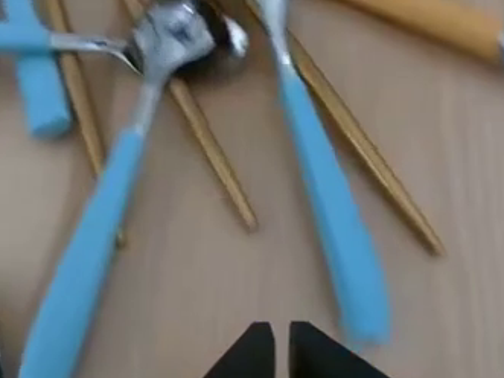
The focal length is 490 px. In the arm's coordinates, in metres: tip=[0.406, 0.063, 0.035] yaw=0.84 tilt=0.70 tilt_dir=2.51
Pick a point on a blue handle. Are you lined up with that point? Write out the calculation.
Blue handle: pixel (61, 323)
Going straight down, the gripper lands at: (278, 360)
Offset right in the picture ~ -0.063 m
Offset up in the picture ~ 0.008 m
Picture right, in the arm's axes = (cos(yaw), sin(yaw)) = (cos(0.84), sin(0.84)) = (0.667, 0.745)
Picture up, in the arm's axes = (-sin(yaw), cos(yaw)) = (-0.745, 0.667)
Move = offset right * picture right + offset up * picture up = -0.063 * (0.667, 0.745) + 0.008 * (-0.745, 0.667) = (-0.048, -0.042) m
Target = tip + move = (0.406, 0.063) + (-0.048, -0.042) = (0.358, 0.021) m
Length of the move = sqrt((-0.048)**2 + (-0.042)**2) = 0.064 m
Lined up (within 0.02 m)? 0.064 >= 0.02, so no
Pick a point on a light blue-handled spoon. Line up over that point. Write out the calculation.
Light blue-handled spoon: pixel (186, 34)
Going straight down, the gripper lands at: (278, 360)
Offset right in the picture ~ -0.030 m
Offset up in the picture ~ 0.110 m
Picture right, in the arm's axes = (cos(yaw), sin(yaw)) = (cos(0.84), sin(0.84)) = (0.667, 0.745)
Picture up, in the arm's axes = (-sin(yaw), cos(yaw)) = (-0.745, 0.667)
Move = offset right * picture right + offset up * picture up = -0.030 * (0.667, 0.745) + 0.110 * (-0.745, 0.667) = (-0.102, 0.051) m
Target = tip + move = (0.406, 0.063) + (-0.102, 0.051) = (0.304, 0.114) m
Length of the move = sqrt((-0.102)**2 + 0.051**2) = 0.114 m
Lined up before the move (within 0.02 m)? 0.114 >= 0.02, so no
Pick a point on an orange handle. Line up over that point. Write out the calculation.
Orange handle: pixel (402, 2)
Going straight down, the gripper lands at: (278, 360)
Offset right in the picture ~ 0.047 m
Offset up in the picture ~ 0.124 m
Picture right, in the arm's axes = (cos(yaw), sin(yaw)) = (cos(0.84), sin(0.84)) = (0.667, 0.745)
Picture up, in the arm's axes = (-sin(yaw), cos(yaw)) = (-0.745, 0.667)
Move = offset right * picture right + offset up * picture up = 0.047 * (0.667, 0.745) + 0.124 * (-0.745, 0.667) = (-0.061, 0.118) m
Target = tip + move = (0.406, 0.063) + (-0.061, 0.118) = (0.345, 0.181) m
Length of the move = sqrt((-0.061)**2 + 0.118**2) = 0.133 m
Lined up before the move (within 0.02 m)? 0.133 >= 0.02, so no
